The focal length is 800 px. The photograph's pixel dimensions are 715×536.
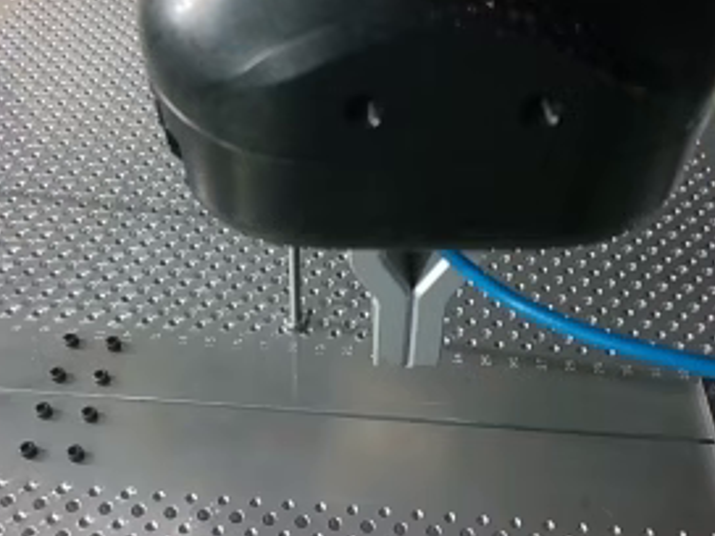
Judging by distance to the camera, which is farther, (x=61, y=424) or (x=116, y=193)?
(x=116, y=193)

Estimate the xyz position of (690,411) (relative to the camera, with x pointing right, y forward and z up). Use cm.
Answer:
(22.8, 55.1, -9.8)

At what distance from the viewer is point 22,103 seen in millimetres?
765

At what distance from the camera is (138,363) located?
558 mm

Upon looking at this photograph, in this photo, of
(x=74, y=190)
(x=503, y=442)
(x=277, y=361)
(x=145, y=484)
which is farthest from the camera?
(x=74, y=190)

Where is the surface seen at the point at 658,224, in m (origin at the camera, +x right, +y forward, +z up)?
(0.254, 0.684, 0.036)

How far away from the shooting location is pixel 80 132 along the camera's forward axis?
739mm

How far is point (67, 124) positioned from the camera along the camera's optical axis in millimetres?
746

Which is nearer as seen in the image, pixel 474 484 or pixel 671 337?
pixel 474 484

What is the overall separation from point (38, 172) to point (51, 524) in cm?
34.0

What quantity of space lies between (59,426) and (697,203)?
21.60 inches

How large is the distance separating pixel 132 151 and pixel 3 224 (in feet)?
0.43

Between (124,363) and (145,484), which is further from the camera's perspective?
(124,363)

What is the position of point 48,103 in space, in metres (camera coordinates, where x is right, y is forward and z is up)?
(-0.295, 0.767, 0.157)

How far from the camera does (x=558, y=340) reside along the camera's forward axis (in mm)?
590

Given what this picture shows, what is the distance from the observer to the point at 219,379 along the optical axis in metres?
0.55

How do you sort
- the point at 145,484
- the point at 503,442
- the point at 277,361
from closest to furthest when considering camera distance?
1. the point at 145,484
2. the point at 503,442
3. the point at 277,361

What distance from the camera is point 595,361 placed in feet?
1.90

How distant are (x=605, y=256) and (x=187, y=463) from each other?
370 millimetres

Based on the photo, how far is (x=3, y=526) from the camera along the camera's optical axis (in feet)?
1.54

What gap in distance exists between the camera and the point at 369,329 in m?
0.59

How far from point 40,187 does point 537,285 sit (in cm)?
42.3

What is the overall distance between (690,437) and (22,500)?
0.43 m
